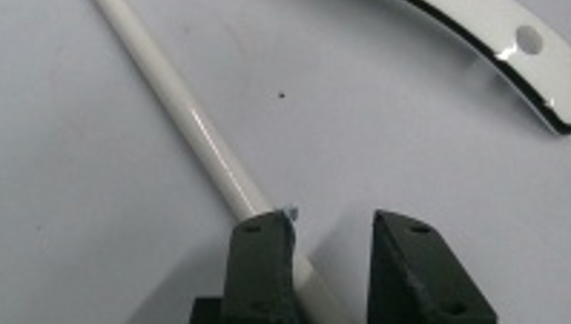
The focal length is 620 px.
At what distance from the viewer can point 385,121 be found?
12.8cm

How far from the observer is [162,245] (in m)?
0.112

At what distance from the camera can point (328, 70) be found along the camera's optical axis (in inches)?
5.18

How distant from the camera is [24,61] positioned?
0.126 meters

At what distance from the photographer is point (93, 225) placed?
0.370 ft

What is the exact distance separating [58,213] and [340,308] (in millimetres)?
54

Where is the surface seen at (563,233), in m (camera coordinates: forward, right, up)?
(0.120, 0.054, -0.014)

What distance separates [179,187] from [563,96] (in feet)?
0.260

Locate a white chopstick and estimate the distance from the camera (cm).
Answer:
[156, 84], 12.6 cm

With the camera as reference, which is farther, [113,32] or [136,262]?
[113,32]

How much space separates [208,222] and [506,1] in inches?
2.94

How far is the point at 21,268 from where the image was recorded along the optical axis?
0.108 meters

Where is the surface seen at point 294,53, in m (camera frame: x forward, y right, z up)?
(0.133, 0.002, 0.022)

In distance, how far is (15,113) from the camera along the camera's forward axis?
12.1 centimetres

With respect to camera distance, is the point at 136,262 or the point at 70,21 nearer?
the point at 136,262

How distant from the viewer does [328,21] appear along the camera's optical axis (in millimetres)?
137

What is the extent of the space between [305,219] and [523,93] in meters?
0.051
